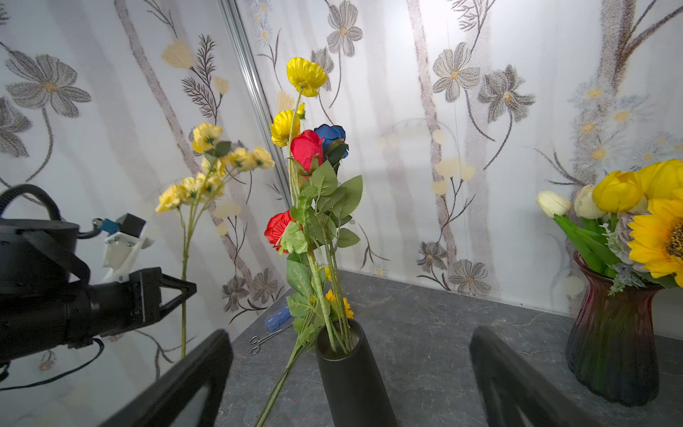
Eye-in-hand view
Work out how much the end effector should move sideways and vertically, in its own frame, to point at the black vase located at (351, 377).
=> 5 mm right, 242 mm down
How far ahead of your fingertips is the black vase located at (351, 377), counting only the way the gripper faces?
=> 129 mm
